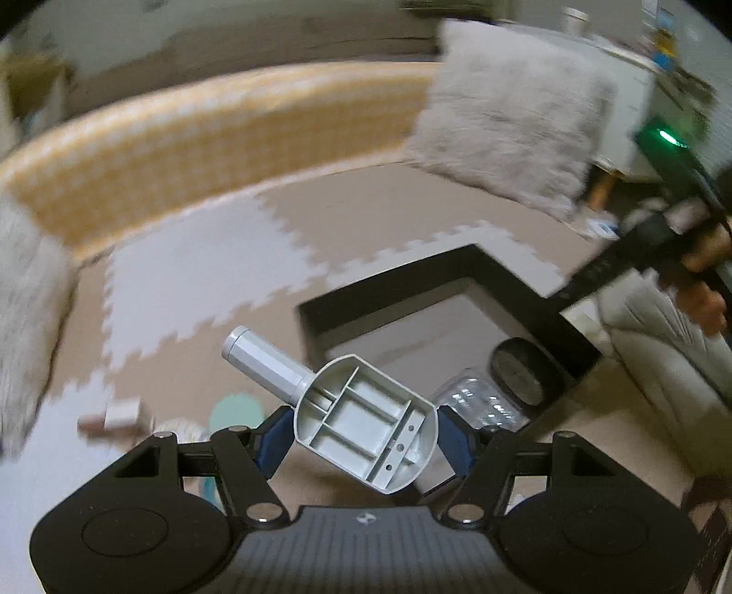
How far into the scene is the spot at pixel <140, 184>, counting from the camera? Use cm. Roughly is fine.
42 centimeters.
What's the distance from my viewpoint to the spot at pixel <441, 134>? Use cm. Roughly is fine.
56 centimeters.
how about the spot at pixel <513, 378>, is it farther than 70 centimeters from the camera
No.
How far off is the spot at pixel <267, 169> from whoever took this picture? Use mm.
547 millimeters.
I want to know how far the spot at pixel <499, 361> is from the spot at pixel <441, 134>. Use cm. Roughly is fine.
49 centimeters.
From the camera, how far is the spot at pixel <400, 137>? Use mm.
631 millimeters.
